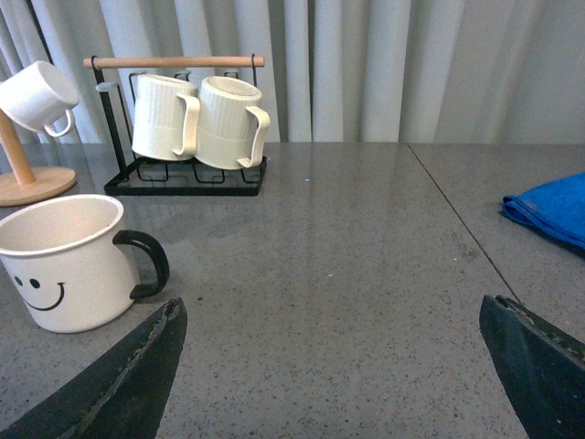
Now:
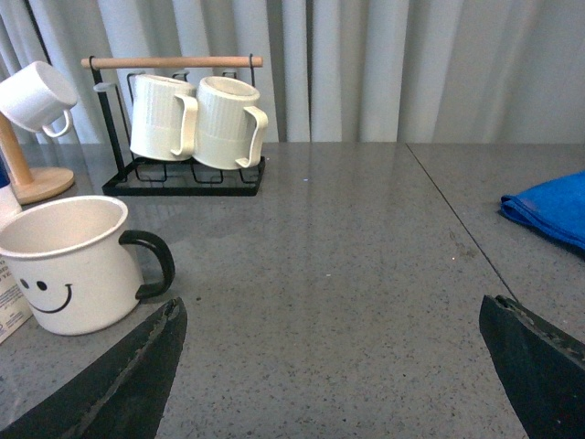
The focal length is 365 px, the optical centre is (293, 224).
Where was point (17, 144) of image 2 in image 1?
[19, 144]
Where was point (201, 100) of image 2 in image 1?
[203, 100]
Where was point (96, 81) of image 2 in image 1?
[98, 81]
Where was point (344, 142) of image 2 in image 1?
[345, 142]
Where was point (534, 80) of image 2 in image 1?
[536, 81]
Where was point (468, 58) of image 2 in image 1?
[470, 59]
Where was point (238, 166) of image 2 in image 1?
[239, 166]
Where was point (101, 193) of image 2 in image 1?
[102, 192]
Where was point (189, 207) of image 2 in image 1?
[191, 206]
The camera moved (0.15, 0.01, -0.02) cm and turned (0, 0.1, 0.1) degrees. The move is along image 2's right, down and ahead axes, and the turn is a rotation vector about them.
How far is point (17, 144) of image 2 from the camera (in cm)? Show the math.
Same point in image 1: (19, 144)
Lens distortion: small
Corrected for the turn = (19, 144) rotated by (0, -0.1, -0.1) degrees = (18, 144)
Parallax in x = 18 - 17 = 1 px, too small to triangulate
Depth by eye ≈ 52.7 cm
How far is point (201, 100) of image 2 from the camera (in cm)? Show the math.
Same point in image 1: (203, 100)
Lens distortion: small
Corrected for the turn = (203, 100) rotated by (0, -0.1, -0.1) degrees = (202, 100)
Parallax in x = 202 - 201 = 1 px, too small to triangulate
Depth by eye ≈ 44.2 cm
